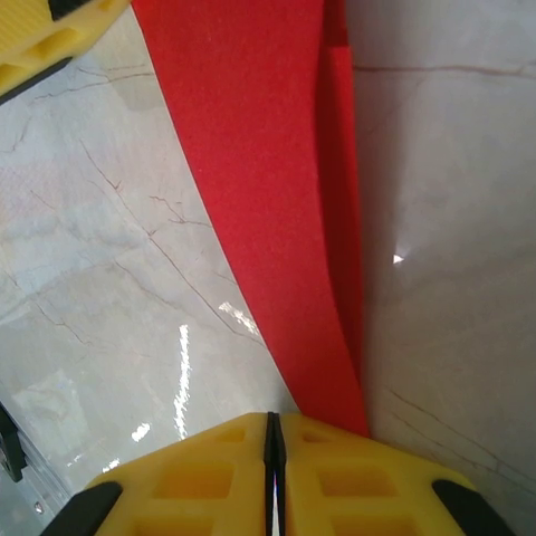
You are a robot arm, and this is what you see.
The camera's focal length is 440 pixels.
1. How far is the red sheet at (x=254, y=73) displaced sideways from the gripper fingers?
0.4 cm left.
2. In the end effector frame, what up/down move lines me up with the red sheet?
7.0 cm up.
